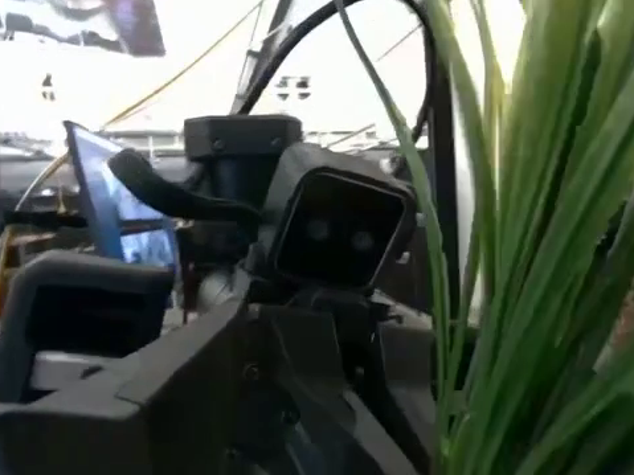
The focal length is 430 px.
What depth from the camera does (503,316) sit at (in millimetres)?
80

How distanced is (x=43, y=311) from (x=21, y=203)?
1.000m

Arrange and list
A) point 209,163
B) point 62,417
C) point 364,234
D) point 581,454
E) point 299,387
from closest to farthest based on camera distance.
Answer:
point 62,417
point 581,454
point 299,387
point 364,234
point 209,163

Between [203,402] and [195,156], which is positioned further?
[195,156]

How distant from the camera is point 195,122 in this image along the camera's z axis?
20.3 cm

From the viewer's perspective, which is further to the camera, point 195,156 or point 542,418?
point 195,156

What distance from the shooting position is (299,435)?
110 mm

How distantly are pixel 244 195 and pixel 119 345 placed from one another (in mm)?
100

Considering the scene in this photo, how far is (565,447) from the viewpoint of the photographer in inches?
2.85

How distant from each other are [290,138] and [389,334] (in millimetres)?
115

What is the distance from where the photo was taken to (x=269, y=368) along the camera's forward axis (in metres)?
0.117

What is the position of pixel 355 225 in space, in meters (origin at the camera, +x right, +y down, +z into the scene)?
(0.014, -0.004, 0.154)

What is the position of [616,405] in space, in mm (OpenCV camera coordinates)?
(44, 25, 62)

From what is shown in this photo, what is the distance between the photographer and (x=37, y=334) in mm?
112

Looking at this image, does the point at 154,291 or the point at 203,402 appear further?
the point at 154,291

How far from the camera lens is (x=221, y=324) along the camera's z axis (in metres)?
0.087

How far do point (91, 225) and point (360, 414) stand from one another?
34.17 inches

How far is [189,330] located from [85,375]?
5.1 centimetres

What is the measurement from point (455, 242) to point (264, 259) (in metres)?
0.609

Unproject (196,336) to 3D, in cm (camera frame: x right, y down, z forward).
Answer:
(-2.3, 1.9, 8.1)

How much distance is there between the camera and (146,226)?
1.145 m

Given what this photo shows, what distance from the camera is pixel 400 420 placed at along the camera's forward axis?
115 mm

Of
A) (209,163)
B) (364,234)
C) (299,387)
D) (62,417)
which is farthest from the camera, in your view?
(209,163)
